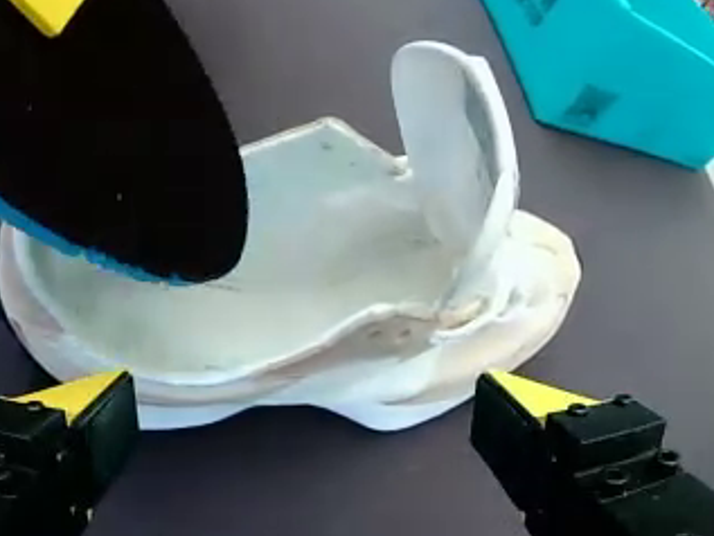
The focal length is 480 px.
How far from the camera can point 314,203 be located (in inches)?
7.29

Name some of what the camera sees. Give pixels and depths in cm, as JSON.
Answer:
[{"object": "white shoe", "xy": [323, 282], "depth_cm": 20.1}]

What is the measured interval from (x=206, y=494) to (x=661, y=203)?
474 mm

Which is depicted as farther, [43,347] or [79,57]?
[43,347]

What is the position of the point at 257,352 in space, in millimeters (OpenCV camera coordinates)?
(-40, 35, 190)

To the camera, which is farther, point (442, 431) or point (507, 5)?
point (507, 5)

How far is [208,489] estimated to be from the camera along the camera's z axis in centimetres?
19.8

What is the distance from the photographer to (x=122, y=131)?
0.08m

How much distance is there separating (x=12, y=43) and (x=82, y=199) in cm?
2.9

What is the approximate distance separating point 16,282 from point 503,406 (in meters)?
0.13

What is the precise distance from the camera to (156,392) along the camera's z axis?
13.8 cm

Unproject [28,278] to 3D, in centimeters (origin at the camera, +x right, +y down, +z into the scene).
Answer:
(-8.6, 0.5, 10.4)

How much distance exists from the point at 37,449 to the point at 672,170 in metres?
0.60

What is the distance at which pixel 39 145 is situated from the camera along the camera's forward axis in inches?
2.38

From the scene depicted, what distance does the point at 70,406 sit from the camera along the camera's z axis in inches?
3.15

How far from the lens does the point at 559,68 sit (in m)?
0.36

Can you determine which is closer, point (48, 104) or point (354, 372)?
point (48, 104)

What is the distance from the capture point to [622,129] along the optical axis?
1.333ft
